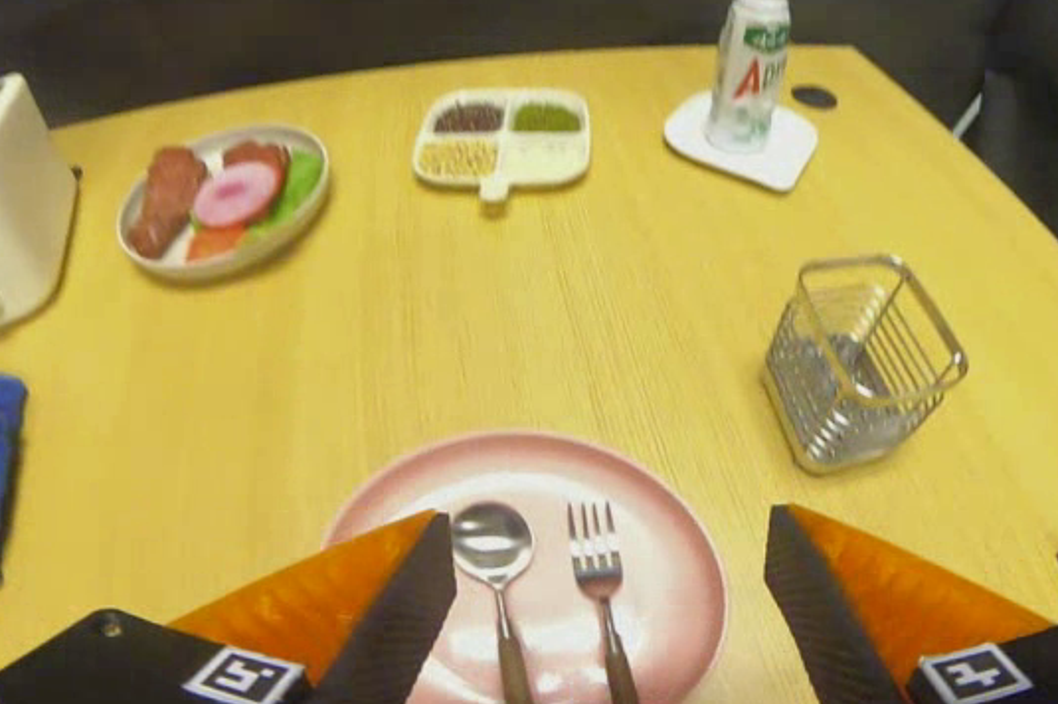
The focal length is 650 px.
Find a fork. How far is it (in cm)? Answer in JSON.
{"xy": [610, 637], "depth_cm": 24.1}
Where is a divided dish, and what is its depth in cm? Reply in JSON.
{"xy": [503, 139], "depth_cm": 55.0}
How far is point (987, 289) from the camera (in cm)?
45.6
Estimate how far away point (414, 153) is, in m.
0.53
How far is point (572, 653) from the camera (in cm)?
23.8
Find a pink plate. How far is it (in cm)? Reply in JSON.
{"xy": [671, 548], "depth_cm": 28.0}
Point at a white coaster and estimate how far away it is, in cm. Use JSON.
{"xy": [724, 147], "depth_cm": 58.7}
